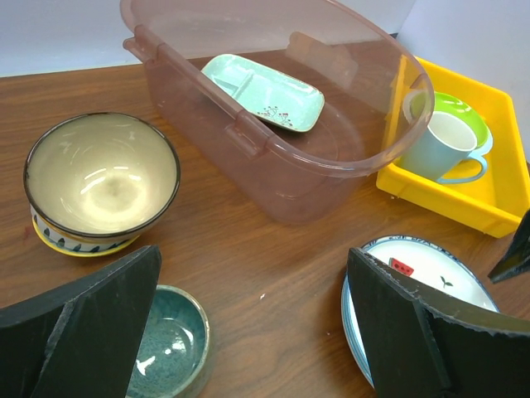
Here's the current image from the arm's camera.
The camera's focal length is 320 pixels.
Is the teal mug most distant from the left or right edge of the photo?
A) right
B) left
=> B) left
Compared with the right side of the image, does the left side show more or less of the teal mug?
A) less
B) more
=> A) less
